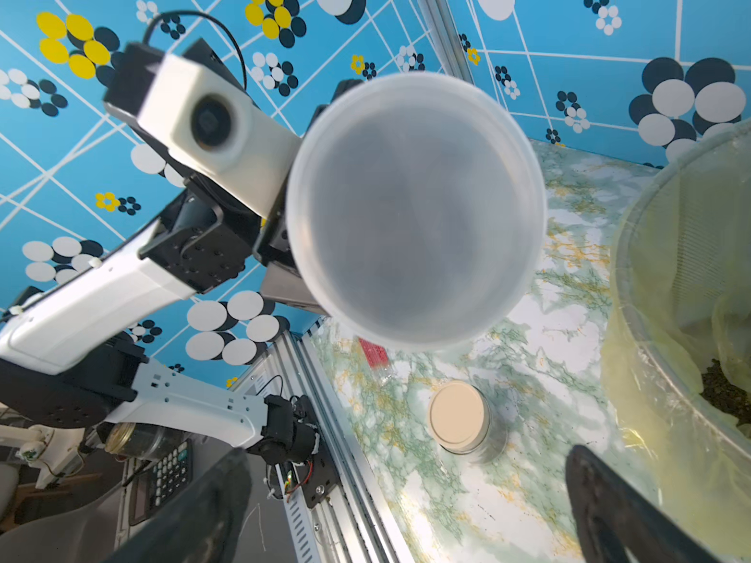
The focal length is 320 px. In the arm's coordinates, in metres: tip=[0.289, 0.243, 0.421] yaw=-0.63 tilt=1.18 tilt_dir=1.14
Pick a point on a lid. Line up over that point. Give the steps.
Lid: at (458, 414)
Spot straight below the gripper: (547, 535)
Gap right in the image ≈ -0.065 m
Gap up in the image ≈ 0.111 m
Image right, in the arm's axes = (cos(yaw), sin(yaw)) = (cos(-0.63), sin(-0.63)) = (0.808, -0.589)
Image up, in the arm's axes = (-sin(yaw), cos(yaw)) = (0.589, 0.808)
Move = gap right × image right + gap up × image up = -0.065 × (0.808, -0.589) + 0.111 × (0.589, 0.808) = (0.013, 0.128) m
Goal = tip + move = (0.289, 0.243) + (0.013, 0.128) = (0.302, 0.371) m
Distance to move = √(0.013² + 0.128²) = 0.129 m
Lined up to begin with (within 0.02 m)? 0.129 ≥ 0.02, so no
